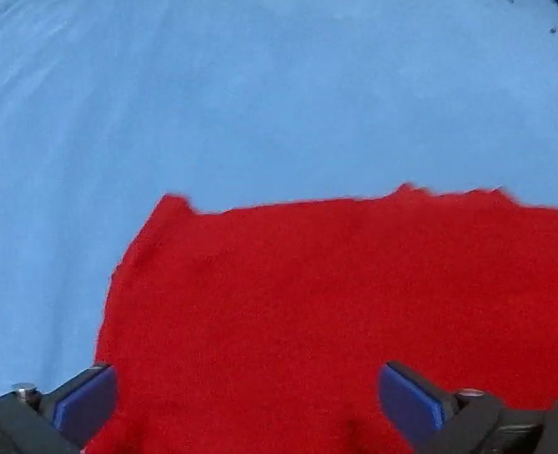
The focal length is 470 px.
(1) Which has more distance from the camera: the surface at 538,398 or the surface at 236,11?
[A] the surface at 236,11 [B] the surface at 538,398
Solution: A
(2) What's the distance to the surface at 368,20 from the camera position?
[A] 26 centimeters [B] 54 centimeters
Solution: B
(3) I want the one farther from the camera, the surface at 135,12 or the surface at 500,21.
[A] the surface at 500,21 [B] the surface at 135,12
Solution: A
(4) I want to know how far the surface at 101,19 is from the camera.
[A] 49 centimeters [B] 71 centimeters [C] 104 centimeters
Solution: A
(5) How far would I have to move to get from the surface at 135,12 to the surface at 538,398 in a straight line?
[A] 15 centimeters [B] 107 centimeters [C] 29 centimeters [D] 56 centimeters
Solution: D
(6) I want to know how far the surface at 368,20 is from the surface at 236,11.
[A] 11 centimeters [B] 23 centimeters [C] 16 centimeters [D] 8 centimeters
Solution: C
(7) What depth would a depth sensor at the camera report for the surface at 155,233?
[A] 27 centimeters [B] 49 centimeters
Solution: A
